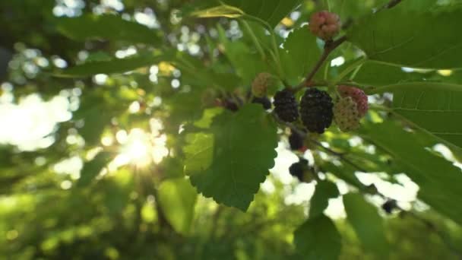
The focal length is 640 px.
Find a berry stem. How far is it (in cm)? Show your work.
Pixel: (321, 61)
Endpoints: (296, 91), (343, 36)
Span in pixels = sqrt((343 - 296)**2 + (91 - 36)**2) = 72 px
Physical span ~ 3.1 cm
Distance = focal length * physical span / span in pixels = 640 * 3.1 / 72 = 27.6 cm
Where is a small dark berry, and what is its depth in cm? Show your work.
Pixel: (316, 110)
Endpoints: (314, 88), (319, 133)
Span in pixels = sqrt((319 - 314)**2 + (133 - 88)**2) = 45 px
Physical span ~ 2.0 cm
Distance = focal length * physical span / span in pixels = 640 * 2.0 / 45 = 28.4 cm
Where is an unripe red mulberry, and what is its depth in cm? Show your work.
Pixel: (346, 114)
Endpoints: (343, 97), (349, 130)
Span in pixels = sqrt((349 - 343)**2 + (130 - 97)**2) = 34 px
Physical span ~ 1.5 cm
Distance = focal length * physical span / span in pixels = 640 * 1.5 / 34 = 28.2 cm
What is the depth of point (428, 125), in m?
0.275
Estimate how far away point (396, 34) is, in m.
0.243
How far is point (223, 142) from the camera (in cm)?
29.4
